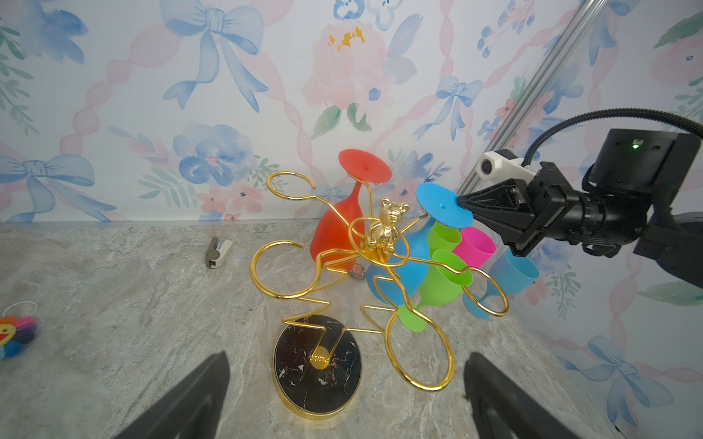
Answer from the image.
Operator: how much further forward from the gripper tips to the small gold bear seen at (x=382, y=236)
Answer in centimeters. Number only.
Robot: 14.9
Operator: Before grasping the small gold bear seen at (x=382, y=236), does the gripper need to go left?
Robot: No
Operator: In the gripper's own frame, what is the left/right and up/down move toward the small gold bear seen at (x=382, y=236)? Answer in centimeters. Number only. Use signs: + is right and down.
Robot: (3.8, 3.0)
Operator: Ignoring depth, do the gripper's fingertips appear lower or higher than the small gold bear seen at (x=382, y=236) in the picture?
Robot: Lower
